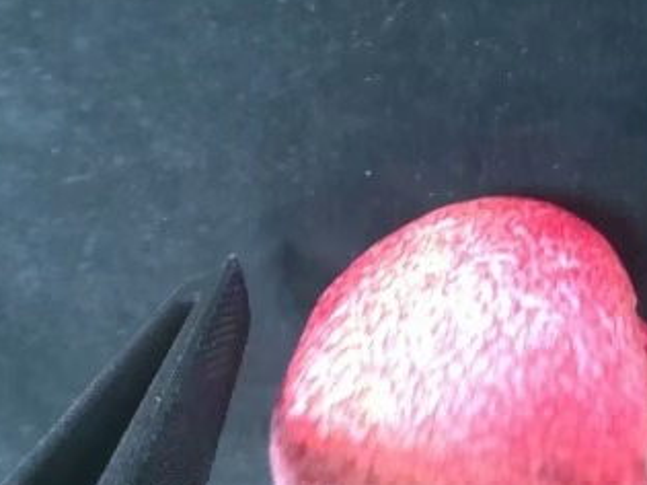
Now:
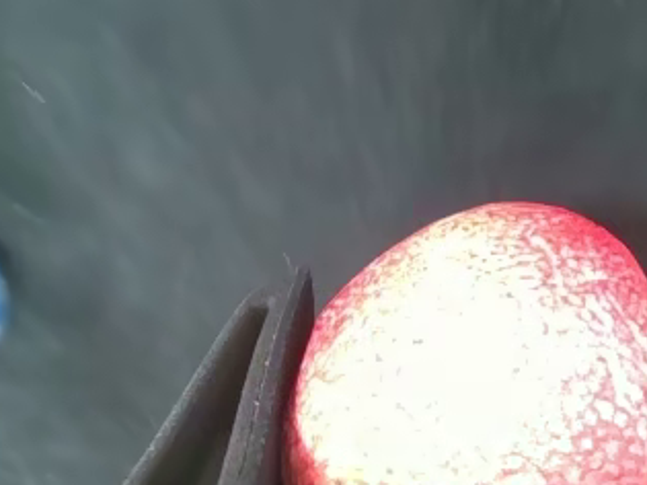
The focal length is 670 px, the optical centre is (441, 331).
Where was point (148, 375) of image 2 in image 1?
[65, 373]
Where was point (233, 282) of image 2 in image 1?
[149, 261]
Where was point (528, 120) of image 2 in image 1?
[514, 32]
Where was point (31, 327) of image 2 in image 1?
out of view
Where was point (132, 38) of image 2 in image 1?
out of view
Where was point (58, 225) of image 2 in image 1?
out of view
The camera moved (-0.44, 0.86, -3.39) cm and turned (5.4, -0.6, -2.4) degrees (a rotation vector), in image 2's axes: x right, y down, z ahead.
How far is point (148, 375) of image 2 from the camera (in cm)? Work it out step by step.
Match in image 1: (65, 373)
Lens distortion: small
With the camera's turn undone = (65, 373) rotated by (-5.4, 0.6, 2.4) degrees = (68, 421)
Disparity in x = 68 - 148 = -80 px
Pixels from centre = 68 - 441 = -373 px
Depth = (focal length * move right - pixels from centre * move ahead) / disparity = (670 * (-0.44) - (-373) * (-3.39)) / (-80) = (-294.8 - 1264.47) / (-80) = -1559.27 / (-80) = 19.5 cm
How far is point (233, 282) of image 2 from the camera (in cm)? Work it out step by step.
Match in image 1: (149, 261)
Lens distortion: small
With the camera's turn undone = (149, 261) rotated by (-5.4, 0.6, 2.4) degrees = (161, 313)
Disparity in x = 161 - 233 = -72 px
Pixels from centre = 161 - 441 = -280 px
Depth = (focal length * move right - pixels from centre * move ahead) / disparity = (670 * (-0.44) - (-280) * (-3.39)) / (-72) = (-294.8 - 949.2) / (-72) = -1244 / (-72) = 17.3 cm
